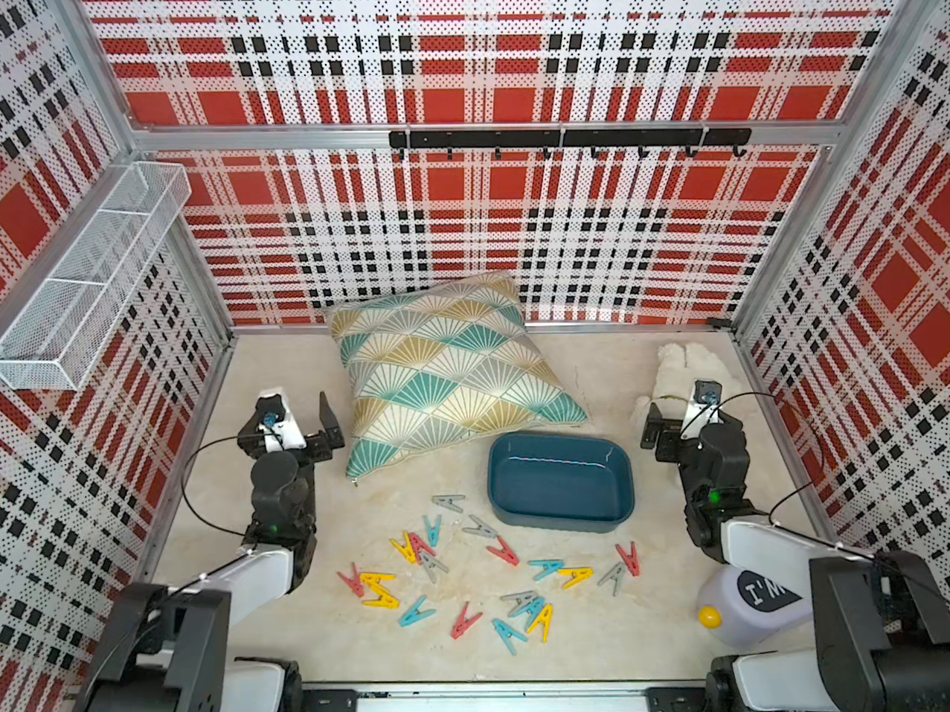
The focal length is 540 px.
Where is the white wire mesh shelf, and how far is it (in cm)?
(90, 288), 76.6 cm
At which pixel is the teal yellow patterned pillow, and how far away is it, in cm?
(438, 366), 95.9 cm
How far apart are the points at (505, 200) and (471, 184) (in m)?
0.078
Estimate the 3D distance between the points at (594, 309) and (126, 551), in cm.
105.6
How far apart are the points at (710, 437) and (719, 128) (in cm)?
53.1
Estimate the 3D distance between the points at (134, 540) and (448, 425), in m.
0.581
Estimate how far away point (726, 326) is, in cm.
126.5
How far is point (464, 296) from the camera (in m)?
1.088
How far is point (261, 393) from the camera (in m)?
0.729
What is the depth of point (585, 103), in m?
0.900
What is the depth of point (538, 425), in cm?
98.5
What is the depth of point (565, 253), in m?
1.160
